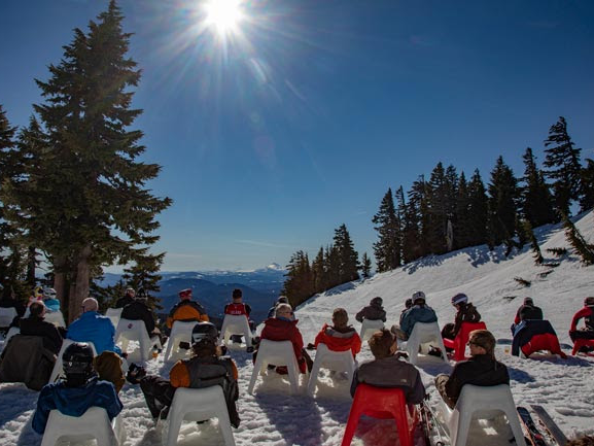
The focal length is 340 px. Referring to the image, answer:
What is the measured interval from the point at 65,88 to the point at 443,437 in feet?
60.2

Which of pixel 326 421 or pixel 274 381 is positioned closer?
pixel 326 421

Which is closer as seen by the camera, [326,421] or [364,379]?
[364,379]

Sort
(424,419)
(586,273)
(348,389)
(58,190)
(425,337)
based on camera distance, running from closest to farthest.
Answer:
(424,419) → (348,389) → (425,337) → (58,190) → (586,273)

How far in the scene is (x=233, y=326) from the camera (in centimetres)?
895

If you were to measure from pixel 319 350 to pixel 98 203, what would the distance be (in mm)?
11266

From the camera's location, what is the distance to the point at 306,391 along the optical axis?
5.75 meters

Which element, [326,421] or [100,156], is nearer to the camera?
[326,421]

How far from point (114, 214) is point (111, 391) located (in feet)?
37.8

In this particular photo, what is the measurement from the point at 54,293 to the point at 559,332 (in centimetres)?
1554

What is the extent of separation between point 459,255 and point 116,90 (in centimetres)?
3297

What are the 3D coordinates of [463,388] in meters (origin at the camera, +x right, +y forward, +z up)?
(1.76, 3.60, -1.75)

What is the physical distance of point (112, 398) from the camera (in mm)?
3426

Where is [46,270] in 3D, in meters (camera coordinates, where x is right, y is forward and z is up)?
(-14.88, 19.69, -2.82)

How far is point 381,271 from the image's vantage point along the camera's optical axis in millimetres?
51184

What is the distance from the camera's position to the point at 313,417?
4767 millimetres

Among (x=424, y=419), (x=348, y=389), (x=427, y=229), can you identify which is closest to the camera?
(x=424, y=419)

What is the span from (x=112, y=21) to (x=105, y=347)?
1564 cm

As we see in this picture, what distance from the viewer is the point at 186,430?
4.26m

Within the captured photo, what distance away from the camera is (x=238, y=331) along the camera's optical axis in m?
8.98

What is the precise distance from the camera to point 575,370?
676 cm

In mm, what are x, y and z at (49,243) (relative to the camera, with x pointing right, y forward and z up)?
(-9447, 12657, -793)

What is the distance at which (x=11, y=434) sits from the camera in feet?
13.4
